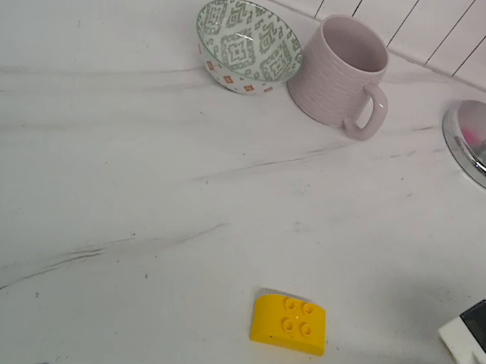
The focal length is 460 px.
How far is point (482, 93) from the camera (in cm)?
75.3
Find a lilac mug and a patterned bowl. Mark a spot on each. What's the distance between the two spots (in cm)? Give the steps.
Lilac mug: at (339, 78), depth ≈ 49.5 cm
Patterned bowl: at (246, 40), depth ≈ 52.4 cm
Difference across the image ≈ 11.1 cm
Depth difference = 52.4 - 49.5 = 2.9 cm
Total distance = sqrt(difference across the image^2 + depth difference^2) = sqrt(11.1^2 + 2.9^2) = 11.5 cm
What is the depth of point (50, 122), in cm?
38.9
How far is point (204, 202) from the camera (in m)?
0.412
